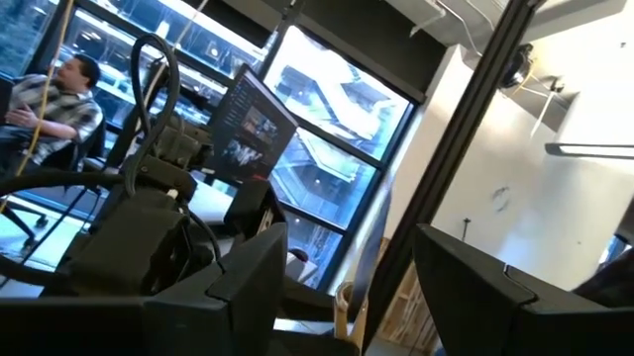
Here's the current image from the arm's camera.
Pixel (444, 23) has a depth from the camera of 313 centimetres.
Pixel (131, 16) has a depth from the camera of 284 centimetres.
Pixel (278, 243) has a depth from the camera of 9 centimetres.
